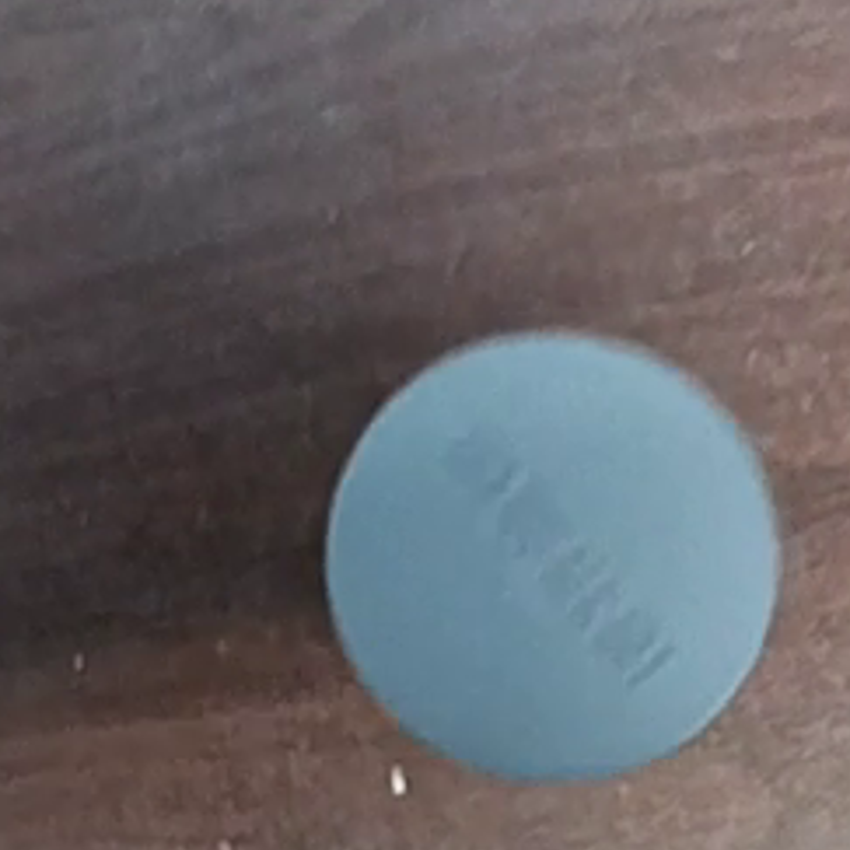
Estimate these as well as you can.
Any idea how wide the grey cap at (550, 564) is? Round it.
Looks like 2 in.
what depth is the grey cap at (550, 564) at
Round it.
5 in, roughly.
